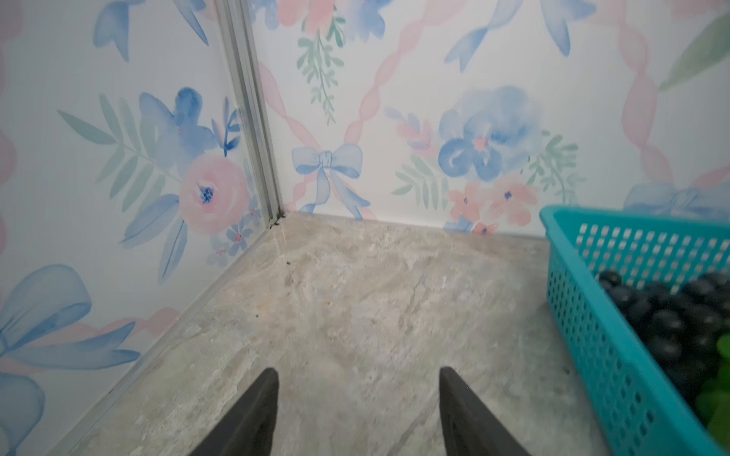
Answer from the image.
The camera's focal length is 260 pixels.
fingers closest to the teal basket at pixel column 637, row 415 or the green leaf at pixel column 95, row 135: teal basket
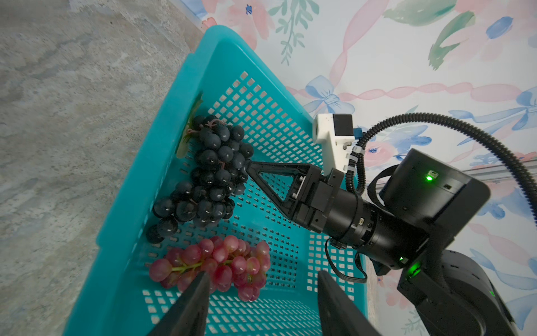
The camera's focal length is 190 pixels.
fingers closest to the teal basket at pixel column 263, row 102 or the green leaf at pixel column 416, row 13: teal basket
